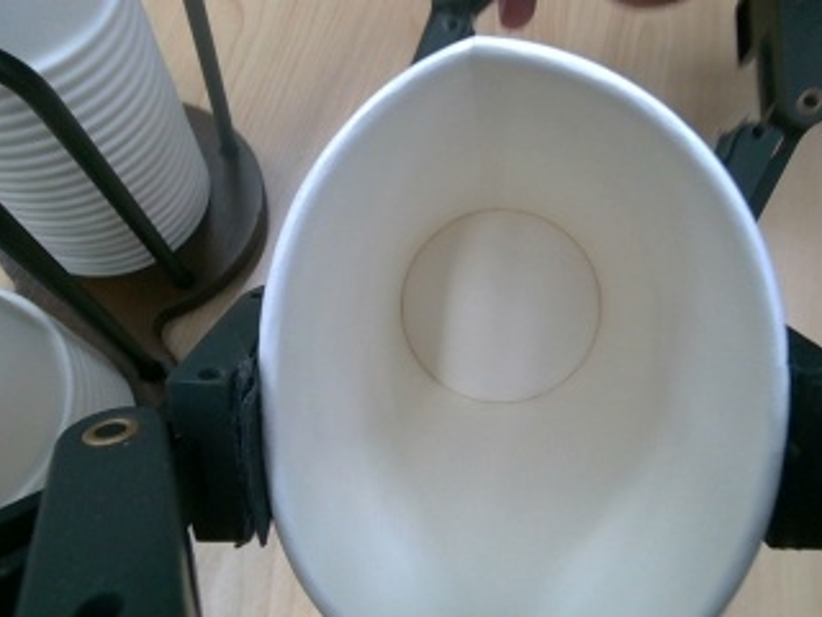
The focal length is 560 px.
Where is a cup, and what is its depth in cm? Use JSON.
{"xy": [502, 386], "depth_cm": 13.1}
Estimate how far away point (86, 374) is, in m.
0.162
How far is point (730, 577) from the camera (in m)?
0.066
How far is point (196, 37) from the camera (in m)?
0.190
